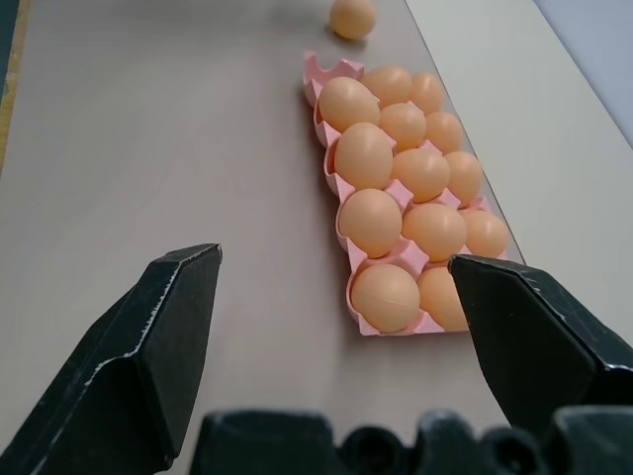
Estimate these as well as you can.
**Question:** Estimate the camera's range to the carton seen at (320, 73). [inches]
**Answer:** about 12.6 inches

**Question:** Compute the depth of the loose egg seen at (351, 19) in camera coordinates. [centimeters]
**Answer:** about 36.6 centimeters

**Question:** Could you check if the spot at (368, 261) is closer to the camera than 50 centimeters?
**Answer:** yes

